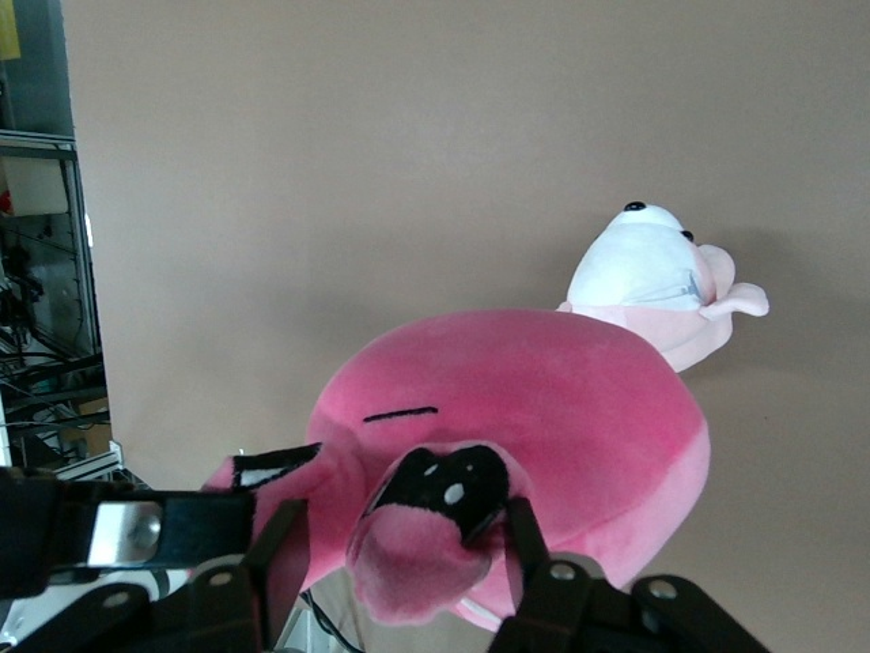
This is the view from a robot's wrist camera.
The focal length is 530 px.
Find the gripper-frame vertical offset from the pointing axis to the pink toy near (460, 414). Up 0.029 meters
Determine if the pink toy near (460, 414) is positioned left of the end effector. No
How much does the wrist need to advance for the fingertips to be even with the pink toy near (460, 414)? 0.019 meters
